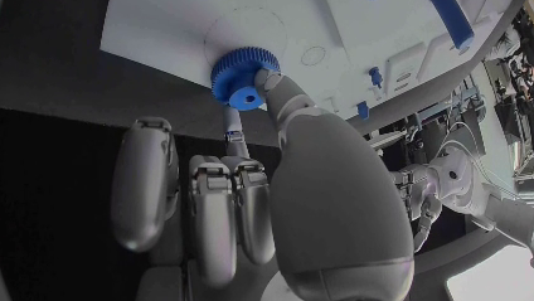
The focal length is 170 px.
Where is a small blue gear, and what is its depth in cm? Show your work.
Location: (233, 76)
Endpoints: (228, 103), (256, 48)
Size in pixels = √((256 − 228)² + (103 − 48)²) = 62 px
Physical size ≈ 4.4 cm
Distance = focal length × physical size / size in pixels = 170 × 4.4 / 62 = 12.1 cm
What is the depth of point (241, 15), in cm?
9.1
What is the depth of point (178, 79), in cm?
12.8
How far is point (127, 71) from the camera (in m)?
0.097
